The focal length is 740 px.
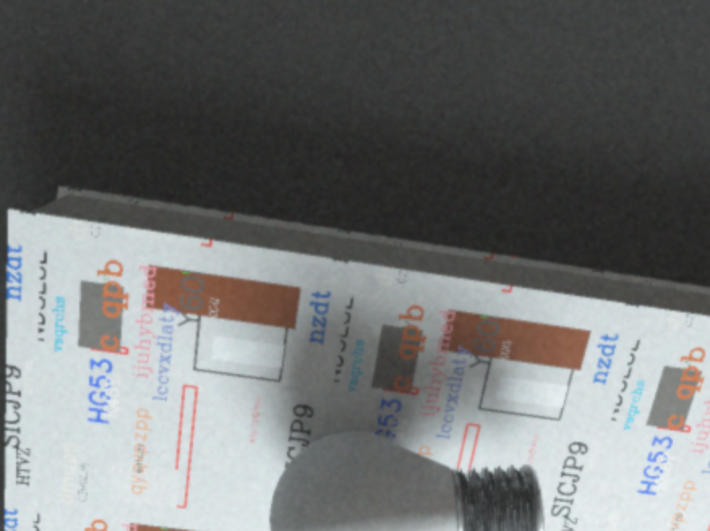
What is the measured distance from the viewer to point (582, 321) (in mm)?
154

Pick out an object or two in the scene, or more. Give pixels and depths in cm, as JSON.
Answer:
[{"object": "book", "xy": [440, 366], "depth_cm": 15.8}, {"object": "bulb", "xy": [393, 507], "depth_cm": 13.5}]

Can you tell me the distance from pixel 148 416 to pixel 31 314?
3.2 centimetres

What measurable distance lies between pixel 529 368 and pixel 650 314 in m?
0.028

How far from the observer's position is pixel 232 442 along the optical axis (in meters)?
0.163

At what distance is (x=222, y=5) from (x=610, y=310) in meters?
0.105

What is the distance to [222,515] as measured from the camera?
169 mm

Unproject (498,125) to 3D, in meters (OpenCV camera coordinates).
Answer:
(0.033, -0.032, 0.168)

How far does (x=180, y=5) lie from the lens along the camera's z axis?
163mm

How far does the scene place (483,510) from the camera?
14.1 cm

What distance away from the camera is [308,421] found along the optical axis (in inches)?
6.37

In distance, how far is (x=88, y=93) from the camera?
16.8cm

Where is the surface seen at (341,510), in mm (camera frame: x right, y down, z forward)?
(-2, 45, 134)

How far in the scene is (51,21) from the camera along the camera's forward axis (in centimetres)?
16.4
